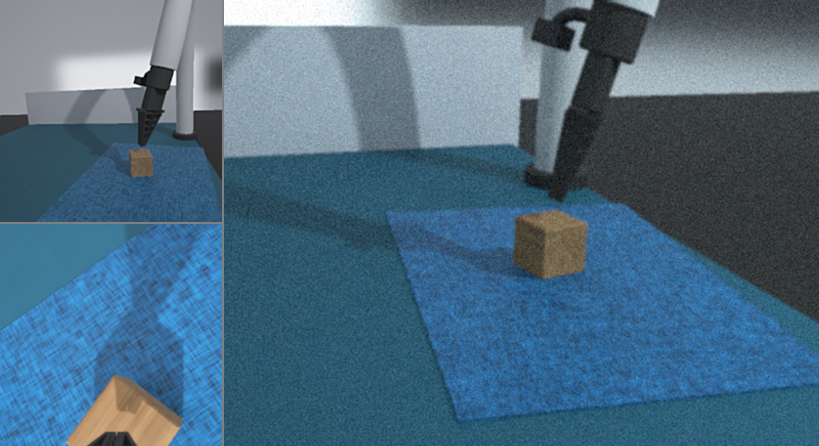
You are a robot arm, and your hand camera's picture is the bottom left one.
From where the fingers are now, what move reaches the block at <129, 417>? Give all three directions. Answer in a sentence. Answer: Relative to the jaws and in their own frame, the block at <129, 417> is 0.5 cm right, 0.8 cm up and 2.2 cm forward.
